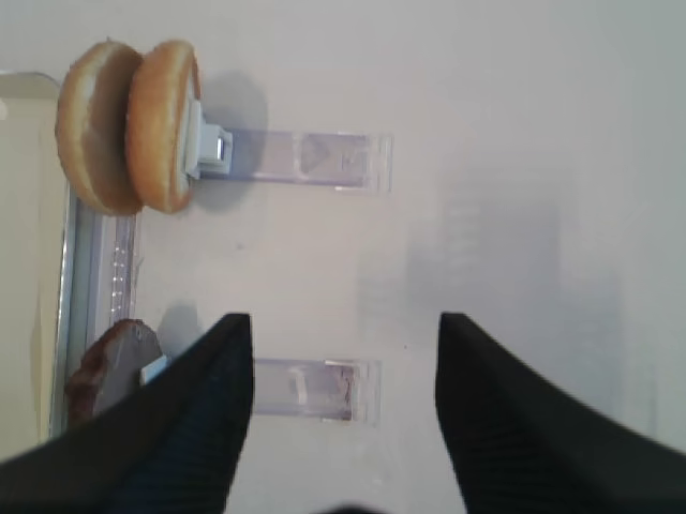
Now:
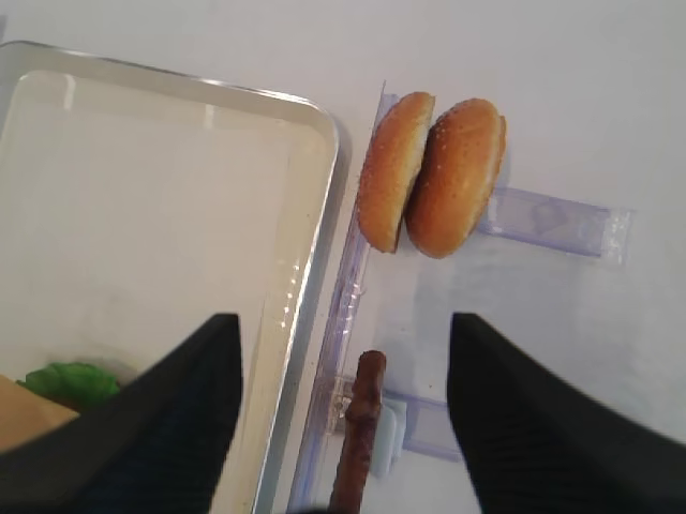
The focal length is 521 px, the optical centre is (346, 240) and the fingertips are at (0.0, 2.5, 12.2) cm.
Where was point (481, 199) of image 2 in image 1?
[168, 143]
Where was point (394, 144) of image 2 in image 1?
[67, 99]
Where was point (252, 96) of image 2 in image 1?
out of view
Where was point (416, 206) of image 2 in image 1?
[125, 162]
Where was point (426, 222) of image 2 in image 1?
[132, 177]
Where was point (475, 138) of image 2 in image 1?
[151, 81]
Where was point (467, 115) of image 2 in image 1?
[150, 58]
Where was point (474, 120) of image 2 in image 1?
[153, 62]
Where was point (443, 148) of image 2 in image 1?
[129, 96]
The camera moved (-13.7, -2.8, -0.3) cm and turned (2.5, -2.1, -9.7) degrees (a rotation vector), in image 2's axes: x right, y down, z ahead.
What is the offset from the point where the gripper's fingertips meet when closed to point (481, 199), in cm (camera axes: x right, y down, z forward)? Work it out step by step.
Match in image 1: (168, 143)
Lens distortion: small
Corrected for the turn = (168, 143) rotated by (-2.5, 2.1, 9.7) degrees = (207, 141)
Shift in x = 207 − 481 = -274 px
Pixels from centre = 207 − 346 = -139 px
Depth = (focal length × move right − pixels from centre × move ahead) ÷ shift = (521 × (-13.7) − (-139) × (-0.3)) ÷ (-274) = (-7137.7 − 41.7) ÷ (-274) = -7179.4 ÷ (-274) = 26.2 cm
Right of the camera = (x − centre x) × depth ÷ focal length = (481 − 346) × 26.2 ÷ 521 = 6.8 cm
Down from the camera = (y − centre y) × depth ÷ focal length = (199 − 240) × 26.2 ÷ 521 = -2.1 cm
From the fingertips = (right, down, depth) − fingertips = (6.8, -2.1, 26.2) − (0.0, 2.5, 12.2) = (6.8, -4.6, 14.0) cm
Would the fingertips close on that exact spot? no
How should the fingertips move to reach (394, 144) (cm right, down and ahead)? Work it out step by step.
Match in image 1: (67, 99)
Lens distortion: small
Corrected for the turn = (67, 99) rotated by (-2.5, 2.1, 9.7) degrees = (119, 83)
Shift in x = 119 − 394 = -275 px
Pixels from centre = 119 − 346 = -227 px
Depth = (focal length × move right − pixels from centre × move ahead) ÷ shift = (521 × (-13.7) − (-227) × (-0.3)) ÷ (-275) = (-7137.7 − 68.1) ÷ (-275) = -7205.8 ÷ (-275) = 26.2 cm
Right of the camera = (x − centre x) × depth ÷ focal length = (394 − 346) × 26.2 ÷ 521 = 2.4 cm
Down from the camera = (y − centre y) × depth ÷ focal length = (144 − 240) × 26.2 ÷ 521 = -4.8 cm
From the fingertips = (right, down, depth) − fingertips = (2.4, -4.8, 26.2) − (0.0, 2.5, 12.2) = (2.4, -7.3, 14.0) cm
Would the fingertips close on that exact spot? no
